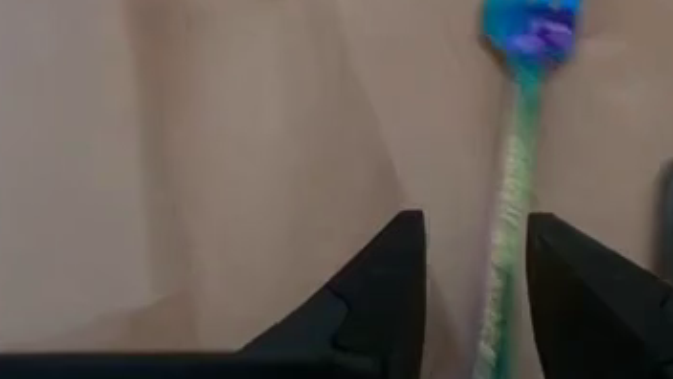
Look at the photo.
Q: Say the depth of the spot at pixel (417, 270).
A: roughly 83 mm
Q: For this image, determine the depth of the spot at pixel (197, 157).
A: roughly 139 mm
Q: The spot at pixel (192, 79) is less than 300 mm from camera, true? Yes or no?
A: yes
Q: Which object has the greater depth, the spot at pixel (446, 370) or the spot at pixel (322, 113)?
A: the spot at pixel (322, 113)
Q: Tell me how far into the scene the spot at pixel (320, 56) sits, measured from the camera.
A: roughly 150 mm
